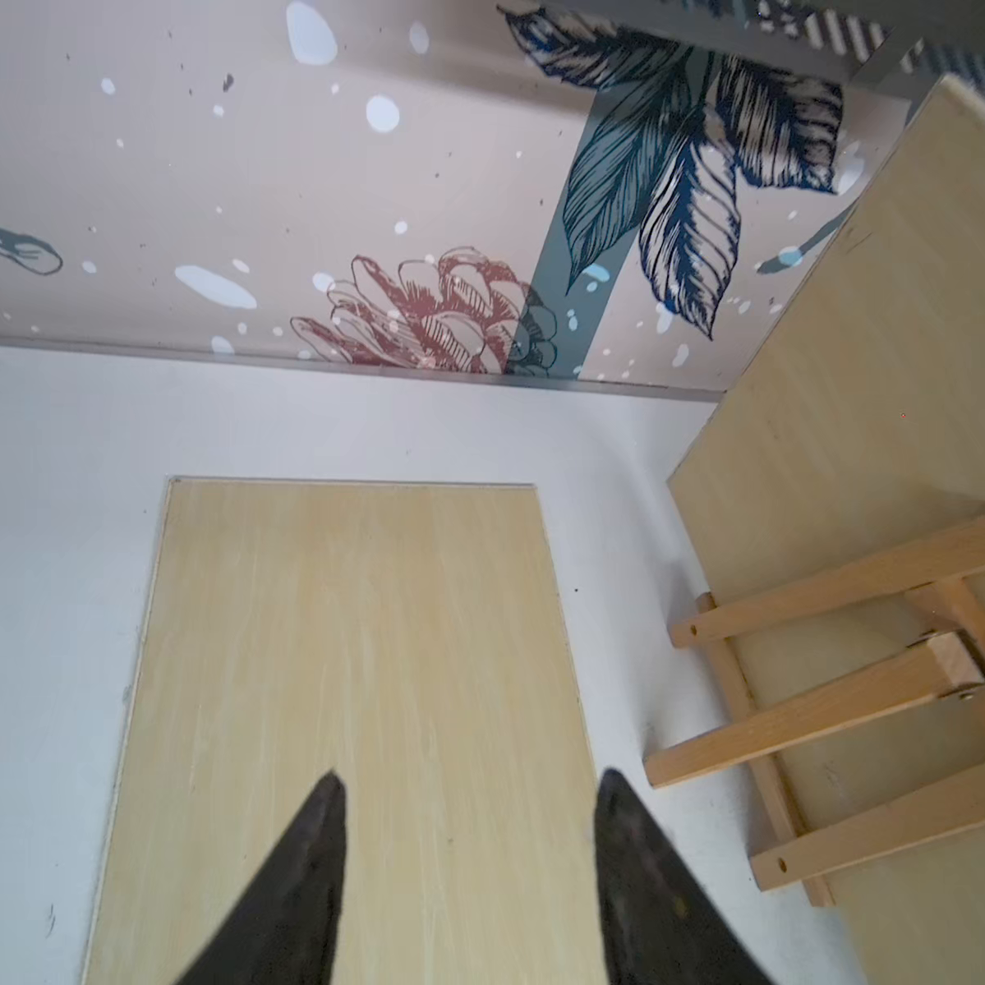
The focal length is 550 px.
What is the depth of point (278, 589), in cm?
39.2
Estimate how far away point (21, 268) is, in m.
0.44
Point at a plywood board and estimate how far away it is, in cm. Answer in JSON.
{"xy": [353, 638], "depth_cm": 38.3}
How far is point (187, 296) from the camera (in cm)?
48.0
